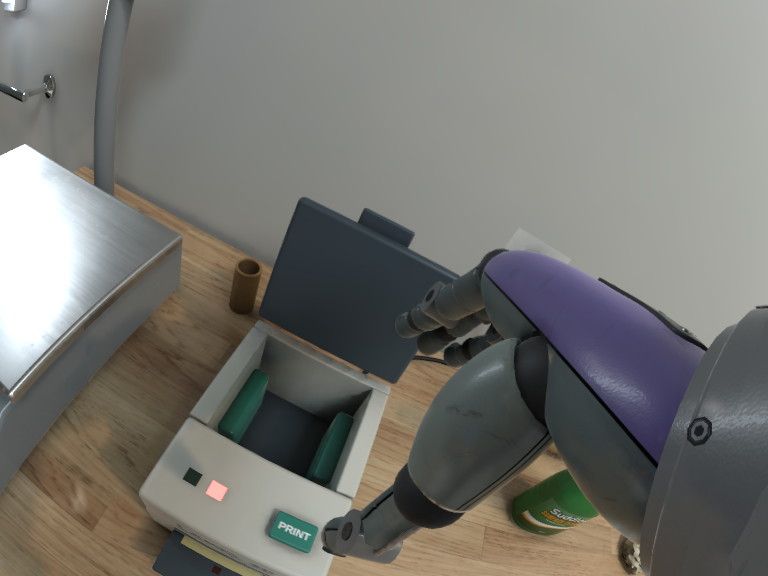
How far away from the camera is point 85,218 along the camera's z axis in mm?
299

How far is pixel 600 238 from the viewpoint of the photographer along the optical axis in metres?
0.393

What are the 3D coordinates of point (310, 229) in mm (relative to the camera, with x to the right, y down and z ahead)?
(-52, -42, 267)

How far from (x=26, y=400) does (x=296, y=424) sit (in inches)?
9.84

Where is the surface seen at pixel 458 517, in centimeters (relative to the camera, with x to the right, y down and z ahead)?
(2.0, 6.3, 9.0)

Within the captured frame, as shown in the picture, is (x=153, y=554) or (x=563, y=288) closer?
(x=563, y=288)

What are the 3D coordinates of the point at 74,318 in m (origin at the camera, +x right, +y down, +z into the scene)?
(-0.240, 0.024, 0.229)

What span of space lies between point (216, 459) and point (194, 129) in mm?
414

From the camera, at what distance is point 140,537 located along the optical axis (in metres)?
0.221

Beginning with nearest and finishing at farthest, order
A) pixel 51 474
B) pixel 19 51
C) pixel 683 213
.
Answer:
pixel 51 474
pixel 683 213
pixel 19 51

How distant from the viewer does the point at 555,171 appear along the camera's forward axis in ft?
1.203

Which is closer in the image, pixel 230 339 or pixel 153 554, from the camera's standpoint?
pixel 153 554

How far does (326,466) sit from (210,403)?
0.338ft

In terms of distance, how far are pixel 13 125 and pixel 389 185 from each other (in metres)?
0.854

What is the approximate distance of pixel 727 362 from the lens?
1.50 inches

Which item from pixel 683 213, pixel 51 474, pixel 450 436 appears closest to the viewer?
pixel 450 436

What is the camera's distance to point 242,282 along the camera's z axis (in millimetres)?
403

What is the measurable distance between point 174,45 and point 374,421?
1.633ft

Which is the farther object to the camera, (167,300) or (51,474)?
(167,300)

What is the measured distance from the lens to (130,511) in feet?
0.762

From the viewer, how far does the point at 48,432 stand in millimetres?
236

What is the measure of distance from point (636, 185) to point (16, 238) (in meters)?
0.637

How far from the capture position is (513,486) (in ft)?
1.326
